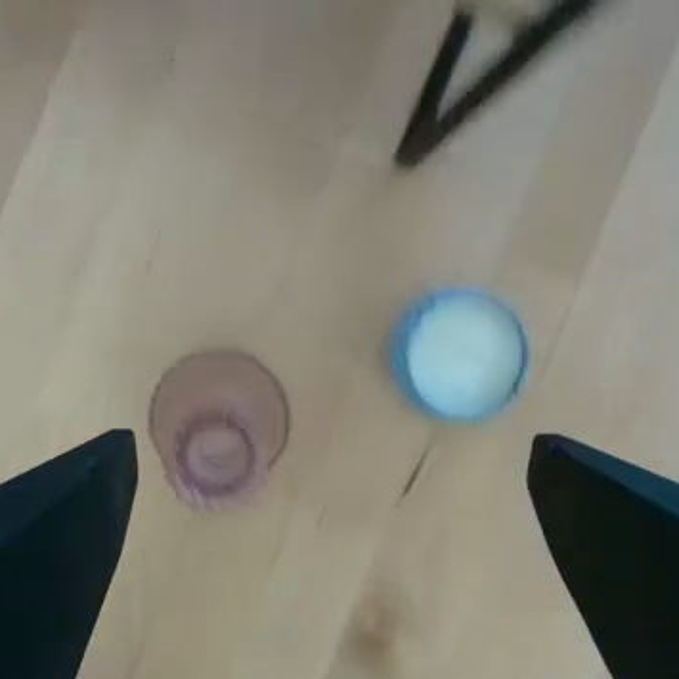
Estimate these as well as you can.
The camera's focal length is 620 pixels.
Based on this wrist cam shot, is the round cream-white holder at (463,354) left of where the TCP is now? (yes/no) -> No
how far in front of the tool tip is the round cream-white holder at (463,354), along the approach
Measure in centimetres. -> Approximately 18 centimetres.
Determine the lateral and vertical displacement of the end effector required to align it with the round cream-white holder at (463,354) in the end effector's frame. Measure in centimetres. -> 8 centimetres to the right, 5 centimetres down.
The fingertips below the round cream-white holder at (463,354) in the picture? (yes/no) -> Yes.
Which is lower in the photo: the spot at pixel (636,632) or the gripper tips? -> The spot at pixel (636,632).
